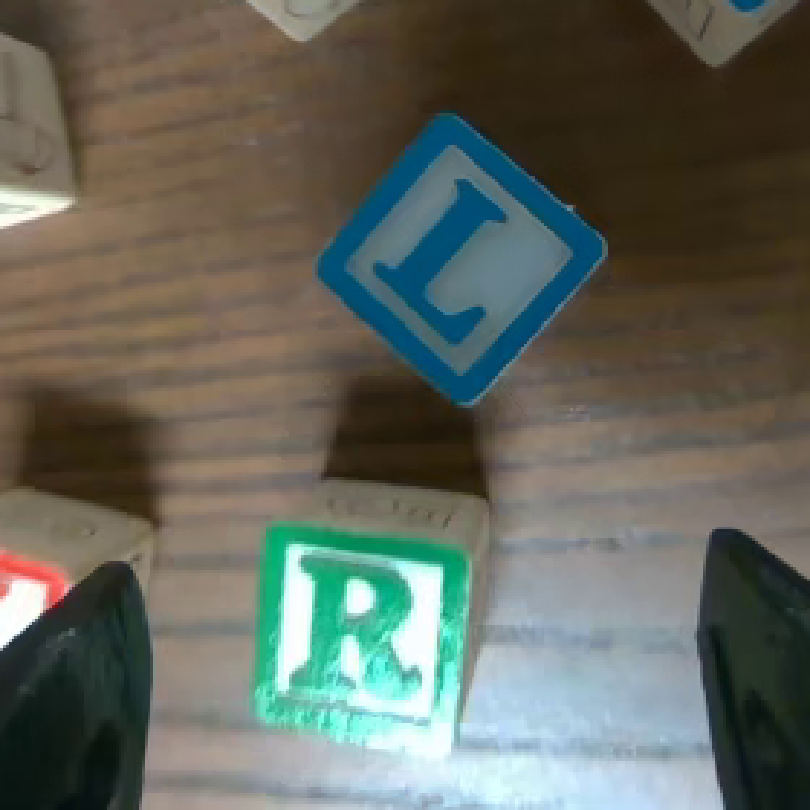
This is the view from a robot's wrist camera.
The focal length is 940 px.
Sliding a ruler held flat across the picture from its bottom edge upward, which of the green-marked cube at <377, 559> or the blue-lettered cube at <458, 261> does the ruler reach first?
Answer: The green-marked cube.
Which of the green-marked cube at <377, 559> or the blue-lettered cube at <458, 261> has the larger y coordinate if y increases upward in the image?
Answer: The blue-lettered cube.
